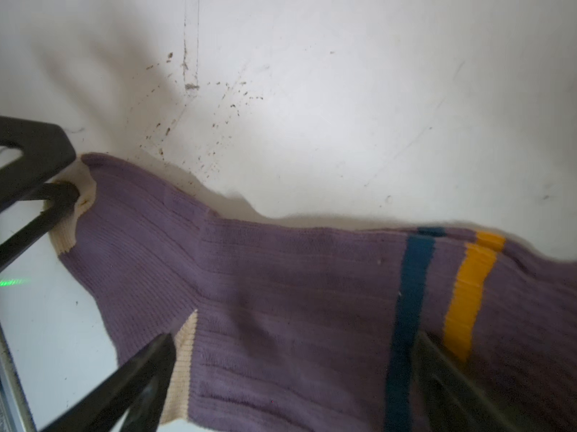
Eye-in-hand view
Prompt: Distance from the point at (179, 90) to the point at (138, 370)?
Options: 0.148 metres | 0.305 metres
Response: 0.148 metres

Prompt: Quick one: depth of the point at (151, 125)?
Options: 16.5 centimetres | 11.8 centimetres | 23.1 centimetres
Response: 16.5 centimetres

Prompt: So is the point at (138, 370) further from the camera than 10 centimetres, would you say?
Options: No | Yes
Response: No

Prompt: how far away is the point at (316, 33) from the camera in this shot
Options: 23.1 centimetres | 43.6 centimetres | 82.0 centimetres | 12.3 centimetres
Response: 12.3 centimetres

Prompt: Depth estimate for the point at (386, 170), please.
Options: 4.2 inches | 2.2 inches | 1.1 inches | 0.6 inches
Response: 4.2 inches

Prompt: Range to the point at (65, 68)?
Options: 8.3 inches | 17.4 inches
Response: 8.3 inches

